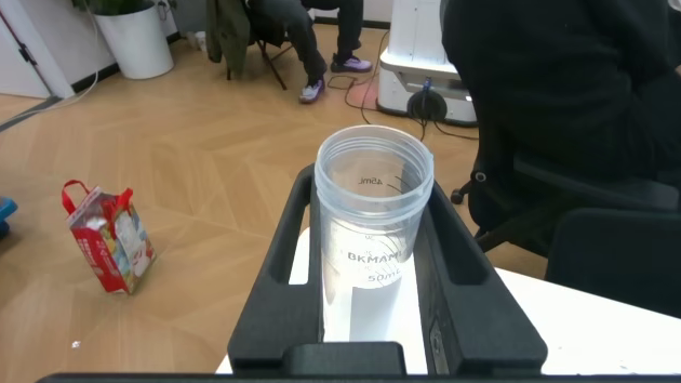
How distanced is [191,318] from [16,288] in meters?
0.636

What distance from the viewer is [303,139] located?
1766 millimetres

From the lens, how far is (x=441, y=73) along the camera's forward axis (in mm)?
1687

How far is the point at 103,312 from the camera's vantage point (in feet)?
3.531

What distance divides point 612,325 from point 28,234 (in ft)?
5.806

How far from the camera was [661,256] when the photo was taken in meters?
0.480

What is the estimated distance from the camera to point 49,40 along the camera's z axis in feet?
6.566

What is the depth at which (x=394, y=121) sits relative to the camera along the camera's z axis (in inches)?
73.48

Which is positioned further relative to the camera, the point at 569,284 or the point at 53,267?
the point at 53,267

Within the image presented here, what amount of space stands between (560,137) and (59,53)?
2.674 metres

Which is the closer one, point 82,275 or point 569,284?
point 569,284

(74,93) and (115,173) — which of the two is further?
(74,93)

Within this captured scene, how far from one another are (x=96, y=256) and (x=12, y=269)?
49.5 centimetres

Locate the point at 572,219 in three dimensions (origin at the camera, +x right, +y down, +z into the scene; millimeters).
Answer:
(342, 41, 517)

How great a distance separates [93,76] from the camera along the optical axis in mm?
2283

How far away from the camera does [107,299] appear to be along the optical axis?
1108mm

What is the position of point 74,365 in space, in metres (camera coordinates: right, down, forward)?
(-0.744, 0.484, 0.953)
